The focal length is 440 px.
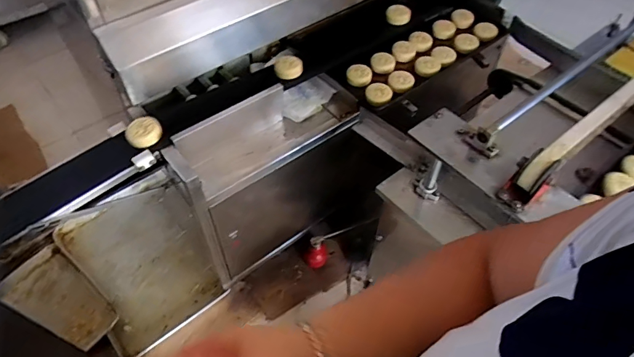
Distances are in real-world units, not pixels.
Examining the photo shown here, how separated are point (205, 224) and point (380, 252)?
48.0 centimetres

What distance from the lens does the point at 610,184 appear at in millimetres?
1046

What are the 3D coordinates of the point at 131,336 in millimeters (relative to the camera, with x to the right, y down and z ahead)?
(-603, 515, 1419)

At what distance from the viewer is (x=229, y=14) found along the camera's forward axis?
3.787 ft

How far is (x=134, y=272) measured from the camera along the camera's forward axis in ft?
4.980

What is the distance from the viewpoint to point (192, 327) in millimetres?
1445

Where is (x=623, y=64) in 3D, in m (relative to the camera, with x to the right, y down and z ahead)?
(0.932, -0.347, 1.328)

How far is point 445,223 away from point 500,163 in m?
0.236

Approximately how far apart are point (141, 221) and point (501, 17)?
1.559 metres

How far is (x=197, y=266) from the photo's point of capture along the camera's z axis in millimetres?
1593

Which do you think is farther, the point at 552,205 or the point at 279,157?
the point at 279,157

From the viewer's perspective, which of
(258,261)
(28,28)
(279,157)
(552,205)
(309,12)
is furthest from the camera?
(28,28)

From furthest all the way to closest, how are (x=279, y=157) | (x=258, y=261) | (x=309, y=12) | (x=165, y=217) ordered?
(x=165, y=217), (x=258, y=261), (x=309, y=12), (x=279, y=157)

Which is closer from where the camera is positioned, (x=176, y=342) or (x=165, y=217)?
(x=176, y=342)

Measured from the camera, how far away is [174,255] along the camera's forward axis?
5.202ft

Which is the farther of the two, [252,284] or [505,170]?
[252,284]

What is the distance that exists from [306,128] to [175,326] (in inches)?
31.93

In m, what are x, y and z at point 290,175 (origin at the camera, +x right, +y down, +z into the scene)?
(-0.098, -0.012, 1.591)

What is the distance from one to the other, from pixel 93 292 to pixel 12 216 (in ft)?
1.208

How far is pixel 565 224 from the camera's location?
0.383m

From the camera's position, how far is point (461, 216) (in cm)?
100.0

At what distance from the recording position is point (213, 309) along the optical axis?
1.452 meters

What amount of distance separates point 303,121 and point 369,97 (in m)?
0.200
